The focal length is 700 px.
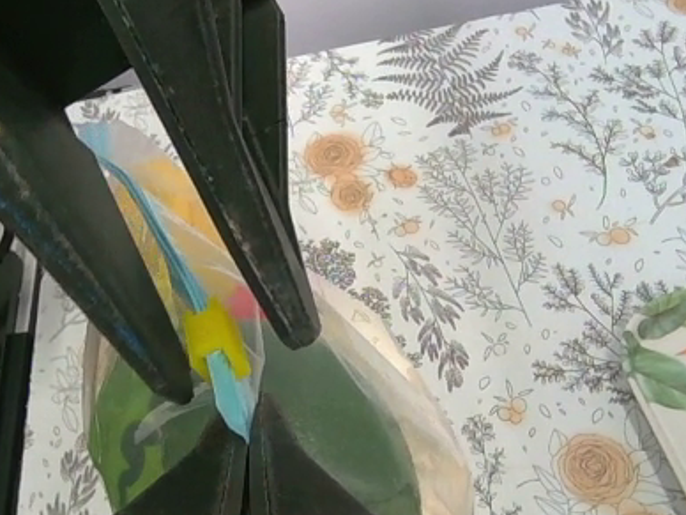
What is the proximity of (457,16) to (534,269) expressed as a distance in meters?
0.284

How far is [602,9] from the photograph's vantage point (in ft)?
1.941

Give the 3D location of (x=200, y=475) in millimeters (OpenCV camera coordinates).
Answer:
(-19, 30, 92)

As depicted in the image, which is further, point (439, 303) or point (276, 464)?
point (439, 303)

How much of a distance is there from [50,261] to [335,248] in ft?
1.231

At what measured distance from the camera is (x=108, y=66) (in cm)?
15.6

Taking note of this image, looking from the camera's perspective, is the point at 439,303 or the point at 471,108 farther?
the point at 471,108

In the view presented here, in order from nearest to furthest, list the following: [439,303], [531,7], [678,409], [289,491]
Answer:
[289,491]
[678,409]
[439,303]
[531,7]

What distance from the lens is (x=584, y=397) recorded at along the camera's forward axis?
0.406m

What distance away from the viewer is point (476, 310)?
1.458 ft

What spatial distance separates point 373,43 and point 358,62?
27mm

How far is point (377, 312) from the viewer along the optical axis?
449 millimetres

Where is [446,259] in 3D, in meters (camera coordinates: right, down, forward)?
(0.066, 0.002, 0.468)

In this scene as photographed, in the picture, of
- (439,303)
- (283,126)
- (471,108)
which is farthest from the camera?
(471,108)

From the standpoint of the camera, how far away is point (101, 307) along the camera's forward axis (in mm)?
112

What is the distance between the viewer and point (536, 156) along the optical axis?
0.511 metres

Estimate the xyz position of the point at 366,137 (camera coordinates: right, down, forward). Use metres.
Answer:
(0.016, -0.089, 0.537)

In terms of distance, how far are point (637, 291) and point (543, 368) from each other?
7.9 cm

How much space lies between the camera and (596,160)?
50.4cm

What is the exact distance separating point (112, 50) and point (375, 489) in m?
0.119

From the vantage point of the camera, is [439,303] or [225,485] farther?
[439,303]

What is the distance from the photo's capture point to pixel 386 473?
6.74 inches

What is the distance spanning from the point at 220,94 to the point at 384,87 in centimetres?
47.6
